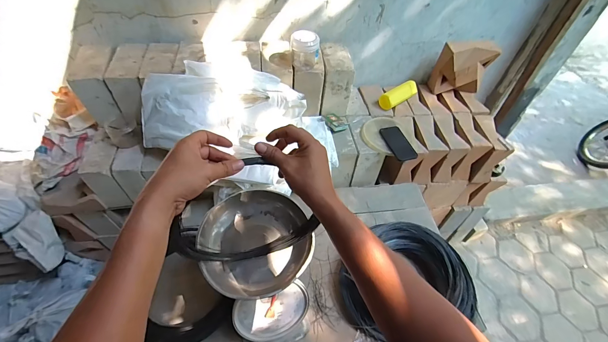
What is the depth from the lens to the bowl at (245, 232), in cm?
63.5
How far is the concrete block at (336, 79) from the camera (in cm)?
111.1
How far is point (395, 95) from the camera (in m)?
1.162
